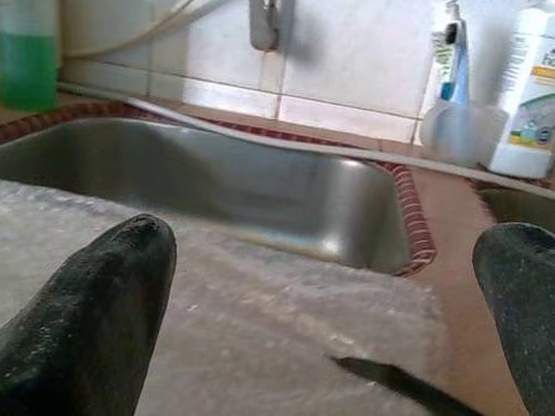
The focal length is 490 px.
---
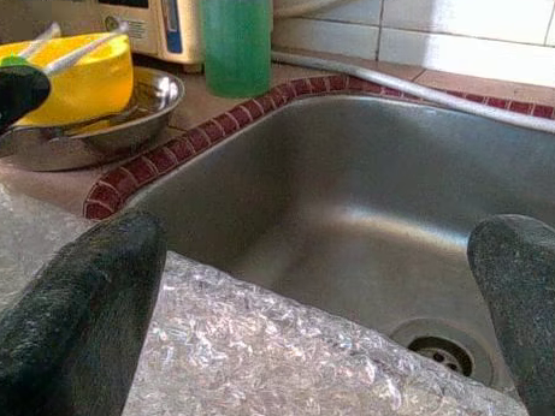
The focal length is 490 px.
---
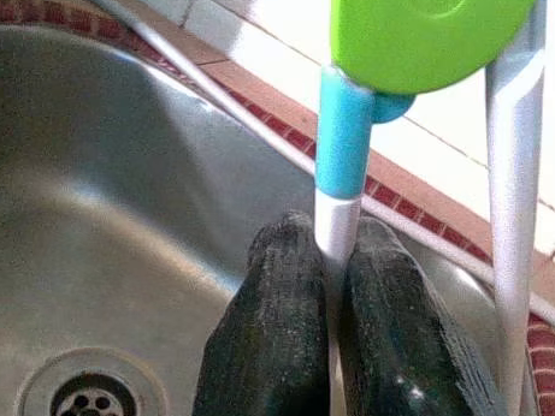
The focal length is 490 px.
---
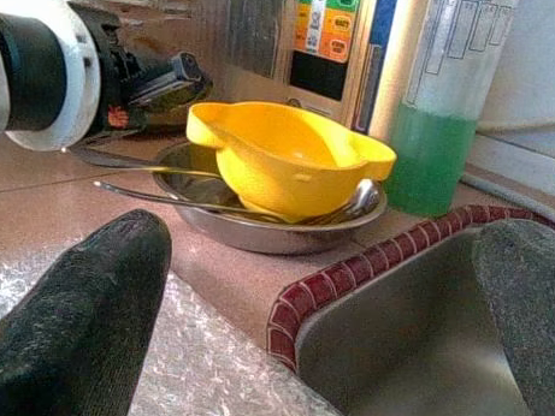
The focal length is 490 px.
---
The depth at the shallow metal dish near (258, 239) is two hundred ninety-two millimetres.
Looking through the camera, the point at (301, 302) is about two hundred seventy-two millimetres away.
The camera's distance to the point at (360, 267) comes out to three hundred sixteen millimetres.
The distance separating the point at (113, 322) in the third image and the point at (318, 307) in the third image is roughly three hundred twenty-four millimetres.
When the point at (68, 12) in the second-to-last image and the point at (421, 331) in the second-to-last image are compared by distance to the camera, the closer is the point at (421, 331) in the second-to-last image.
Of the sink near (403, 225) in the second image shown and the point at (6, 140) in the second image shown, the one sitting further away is the sink near (403, 225) in the second image shown.
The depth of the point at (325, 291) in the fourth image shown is two hundred eighty-eight millimetres.
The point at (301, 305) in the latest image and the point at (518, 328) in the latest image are one hundred eighty-nine millimetres apart.
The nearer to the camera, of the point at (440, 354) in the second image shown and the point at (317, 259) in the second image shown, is the point at (440, 354) in the second image shown.
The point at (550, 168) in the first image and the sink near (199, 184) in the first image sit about four hundred seventy-six millimetres from each other.
